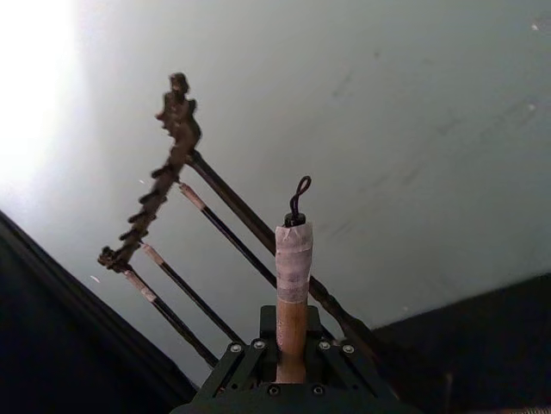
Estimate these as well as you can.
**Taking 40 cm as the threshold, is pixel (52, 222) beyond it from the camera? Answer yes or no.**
yes

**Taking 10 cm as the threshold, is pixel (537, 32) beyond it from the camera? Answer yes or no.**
yes

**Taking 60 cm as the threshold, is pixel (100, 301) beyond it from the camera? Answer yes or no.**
yes

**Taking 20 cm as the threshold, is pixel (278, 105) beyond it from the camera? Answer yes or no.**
yes

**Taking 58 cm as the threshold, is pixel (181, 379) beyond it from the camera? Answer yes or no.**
yes

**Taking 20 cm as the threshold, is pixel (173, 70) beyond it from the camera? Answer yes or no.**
yes

